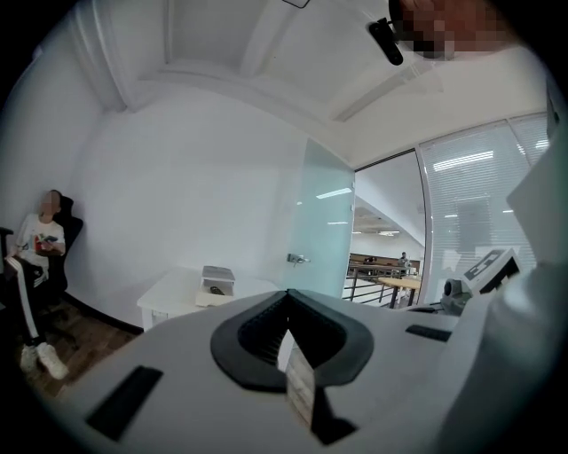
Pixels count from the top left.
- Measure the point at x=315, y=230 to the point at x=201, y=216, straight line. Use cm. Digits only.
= 110.2
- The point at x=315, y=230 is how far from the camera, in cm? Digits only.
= 141.6
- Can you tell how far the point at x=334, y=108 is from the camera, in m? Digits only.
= 1.796
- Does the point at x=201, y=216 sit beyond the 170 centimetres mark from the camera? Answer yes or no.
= no
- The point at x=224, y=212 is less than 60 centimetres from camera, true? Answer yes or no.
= no
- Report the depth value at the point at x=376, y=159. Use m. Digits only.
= 1.452
